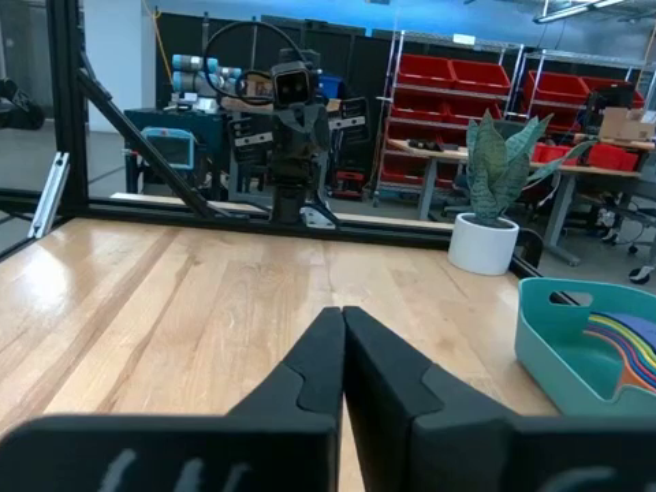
Input: What's the distance to pixel (625, 260) from the camera position? (Unit: cm) Tell me briefly.
Output: Estimated at 353.2 centimeters.
Input: Is the gap between the camera and pixel (530, 294) smaller than 100 centimeters?
Output: yes
Input: pixel (12, 360) or pixel (175, 216) nearer to camera
Tell me briefly.
Output: Looks like pixel (12, 360).
Input: From the camera, how far is pixel (201, 125)? (Unit: cm) Tell me briefly.
Output: 254.9 centimeters or so.
Input: What depth would a depth sensor at the camera report for pixel (358, 469)? (Unit: cm) Tell me briefly.
Output: 29.5 centimeters, roughly.
Input: How far is pixel (390, 448) from me, looking through this camera? (Unit: cm) Tell me briefly.
Output: 6.8 centimeters or so.
